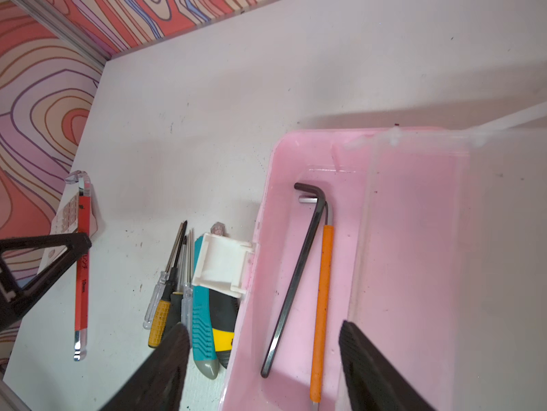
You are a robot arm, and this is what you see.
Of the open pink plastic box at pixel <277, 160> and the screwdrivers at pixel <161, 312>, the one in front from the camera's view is the open pink plastic box.
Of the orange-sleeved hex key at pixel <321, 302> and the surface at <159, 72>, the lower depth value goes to the orange-sleeved hex key at pixel <321, 302>.
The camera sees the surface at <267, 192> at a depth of 22.3 cm.
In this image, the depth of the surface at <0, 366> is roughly 45.8 cm.
